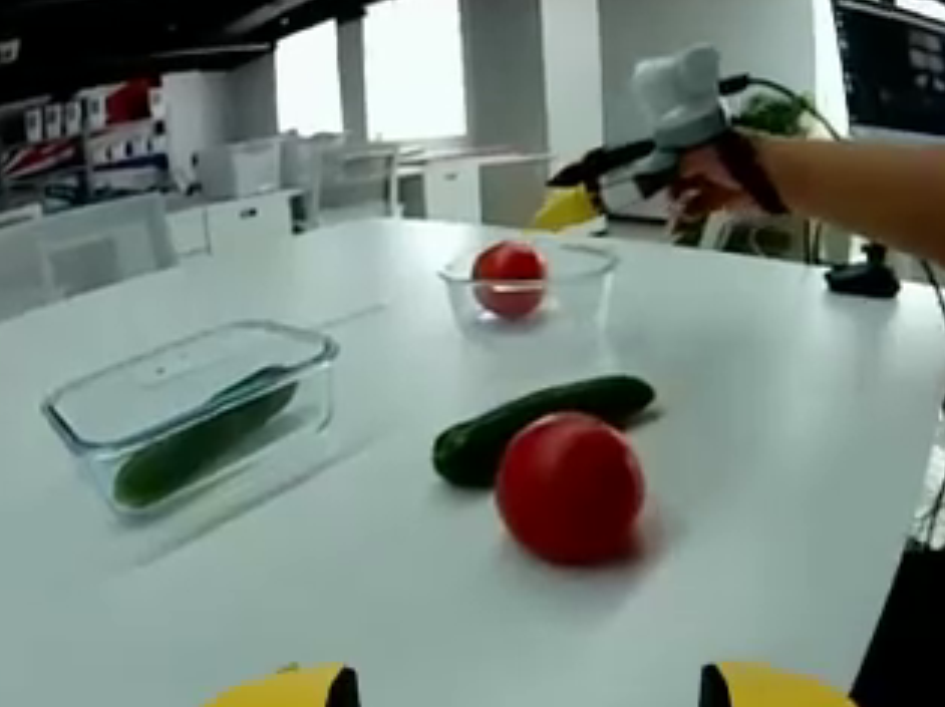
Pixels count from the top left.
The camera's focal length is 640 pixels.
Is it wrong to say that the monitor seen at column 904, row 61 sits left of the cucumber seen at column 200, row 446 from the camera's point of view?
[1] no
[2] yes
[2] yes
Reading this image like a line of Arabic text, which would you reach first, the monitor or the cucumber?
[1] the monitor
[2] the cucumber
[1] the monitor
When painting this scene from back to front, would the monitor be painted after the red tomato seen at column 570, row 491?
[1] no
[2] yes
[1] no
